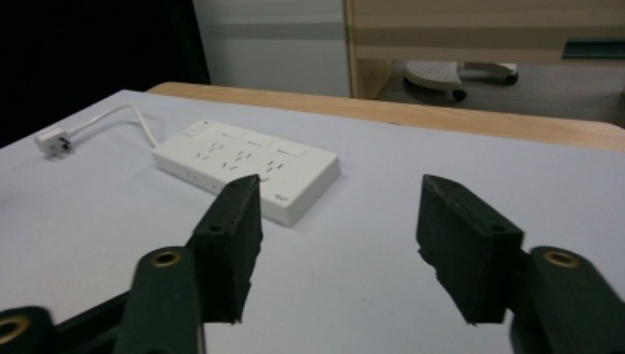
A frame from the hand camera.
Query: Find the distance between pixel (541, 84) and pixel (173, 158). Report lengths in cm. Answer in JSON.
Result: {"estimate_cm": 199.2}
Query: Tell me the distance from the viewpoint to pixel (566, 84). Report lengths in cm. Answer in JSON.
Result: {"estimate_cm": 166.9}
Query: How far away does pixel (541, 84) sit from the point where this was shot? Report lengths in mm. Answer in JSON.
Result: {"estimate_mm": 1706}
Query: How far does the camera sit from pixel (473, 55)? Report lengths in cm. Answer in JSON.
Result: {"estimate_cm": 126.9}
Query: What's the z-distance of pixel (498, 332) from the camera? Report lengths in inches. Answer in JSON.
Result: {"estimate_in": 7.4}
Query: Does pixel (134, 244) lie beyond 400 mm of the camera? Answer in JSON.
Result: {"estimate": false}
